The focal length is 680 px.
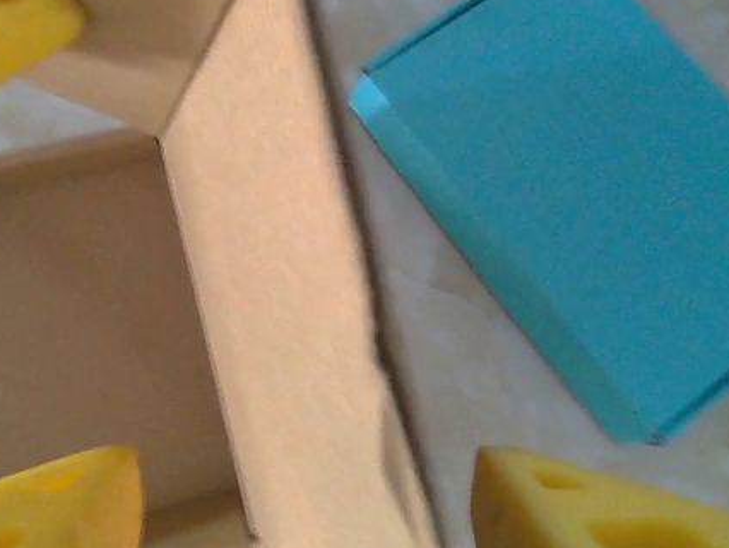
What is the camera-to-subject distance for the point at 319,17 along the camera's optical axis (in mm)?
331

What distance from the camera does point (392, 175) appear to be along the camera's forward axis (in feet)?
1.049

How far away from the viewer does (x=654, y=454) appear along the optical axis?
1.007 feet

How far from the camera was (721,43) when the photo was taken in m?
0.354

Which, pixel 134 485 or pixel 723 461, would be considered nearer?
pixel 134 485

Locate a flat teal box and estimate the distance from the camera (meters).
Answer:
(613,187), 0.296 meters

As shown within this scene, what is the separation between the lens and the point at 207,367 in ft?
0.959

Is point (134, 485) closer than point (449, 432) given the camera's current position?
Yes

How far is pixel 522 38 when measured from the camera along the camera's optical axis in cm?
30.8

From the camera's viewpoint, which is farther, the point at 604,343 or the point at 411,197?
the point at 411,197

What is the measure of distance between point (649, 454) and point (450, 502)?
8.9 cm

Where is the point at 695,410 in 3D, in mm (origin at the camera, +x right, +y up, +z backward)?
(130, -53, -282)

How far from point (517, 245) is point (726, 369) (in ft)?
0.312

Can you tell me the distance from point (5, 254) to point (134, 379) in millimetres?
83

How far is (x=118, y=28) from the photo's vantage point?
0.451 feet

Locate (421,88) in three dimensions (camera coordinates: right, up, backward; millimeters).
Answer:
(25, 83, -298)

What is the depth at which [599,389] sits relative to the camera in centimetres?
28.9

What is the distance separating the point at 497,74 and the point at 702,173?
0.321 feet
